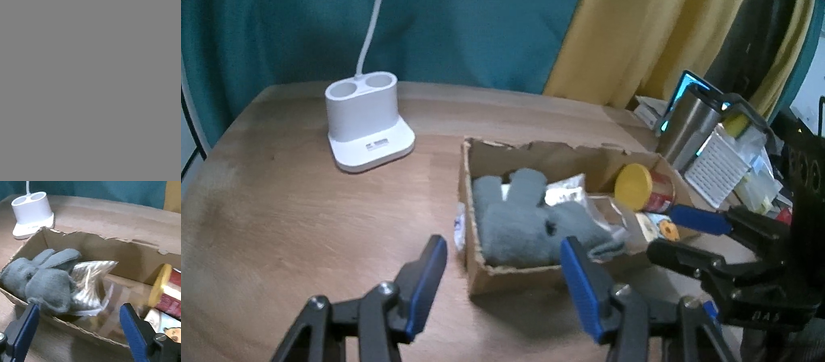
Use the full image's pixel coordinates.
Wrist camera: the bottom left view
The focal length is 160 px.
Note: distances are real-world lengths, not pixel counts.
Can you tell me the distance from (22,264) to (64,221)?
22.2 cm

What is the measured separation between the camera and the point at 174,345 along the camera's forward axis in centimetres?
6.8

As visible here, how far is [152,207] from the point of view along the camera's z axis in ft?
1.280

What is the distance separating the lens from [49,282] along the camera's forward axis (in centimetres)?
16.3

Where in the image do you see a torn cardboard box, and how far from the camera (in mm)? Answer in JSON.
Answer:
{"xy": [133, 250], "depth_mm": 197}

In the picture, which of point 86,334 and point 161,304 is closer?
point 86,334

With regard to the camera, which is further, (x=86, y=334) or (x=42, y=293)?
(x=42, y=293)

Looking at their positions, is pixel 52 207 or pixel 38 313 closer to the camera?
pixel 38 313

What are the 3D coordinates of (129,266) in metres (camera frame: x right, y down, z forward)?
(0.055, -0.007, 0.218)

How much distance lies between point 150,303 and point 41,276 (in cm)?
12.8

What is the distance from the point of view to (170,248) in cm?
27.8

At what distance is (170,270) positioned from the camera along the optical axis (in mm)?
159

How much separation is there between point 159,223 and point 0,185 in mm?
613

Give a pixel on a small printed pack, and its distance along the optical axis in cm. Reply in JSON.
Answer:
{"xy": [171, 327], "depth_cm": 15.2}

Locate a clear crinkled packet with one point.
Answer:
[94,286]

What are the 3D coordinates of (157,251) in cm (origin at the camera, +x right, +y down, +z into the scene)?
(8.3, -2.4, 18.0)

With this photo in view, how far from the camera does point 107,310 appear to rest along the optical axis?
0.158 meters

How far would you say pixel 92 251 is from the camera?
228mm

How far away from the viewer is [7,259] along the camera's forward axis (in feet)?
0.985

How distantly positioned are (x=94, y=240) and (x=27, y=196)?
24.2 centimetres

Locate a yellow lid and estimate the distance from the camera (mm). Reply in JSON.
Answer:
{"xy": [160, 285], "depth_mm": 158}
